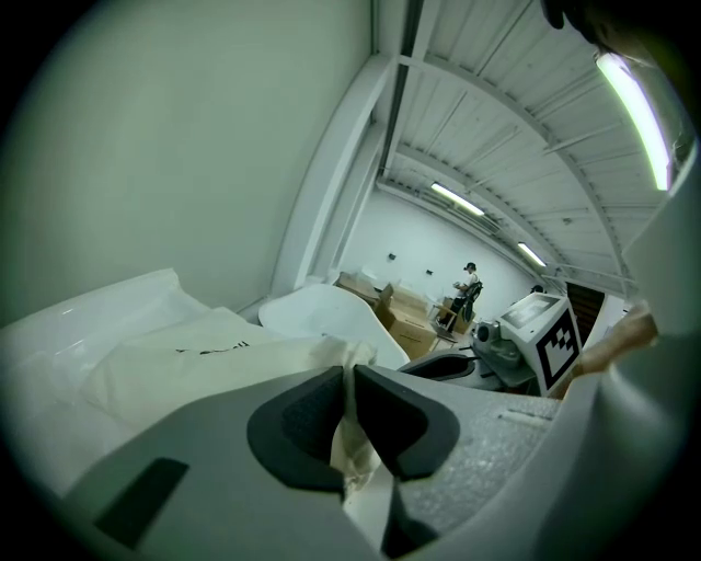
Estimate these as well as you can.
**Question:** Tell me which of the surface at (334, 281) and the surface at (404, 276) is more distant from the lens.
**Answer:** the surface at (404, 276)

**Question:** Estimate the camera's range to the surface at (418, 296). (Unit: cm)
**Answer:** 216 cm

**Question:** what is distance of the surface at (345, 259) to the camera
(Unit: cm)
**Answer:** 431 cm

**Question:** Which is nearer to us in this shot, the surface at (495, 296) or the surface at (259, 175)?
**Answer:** the surface at (259, 175)

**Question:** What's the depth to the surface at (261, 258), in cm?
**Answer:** 86 cm

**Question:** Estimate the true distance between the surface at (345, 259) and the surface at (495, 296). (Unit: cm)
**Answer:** 473 cm

